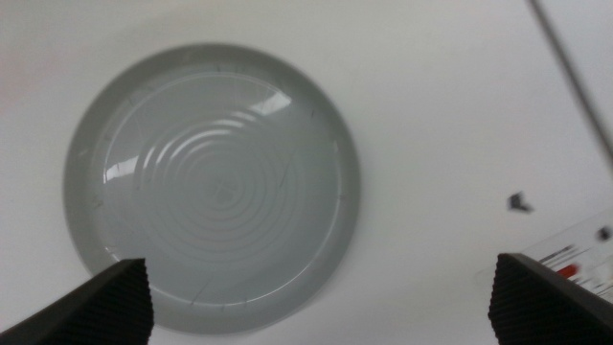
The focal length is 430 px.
Should the hand be moved left or right to match up with the scratched white bowl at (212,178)?
Answer: left
Distance the end effector must still advance to draw even with the scratched white bowl (metres)? Just the number.
Answer: 0.162
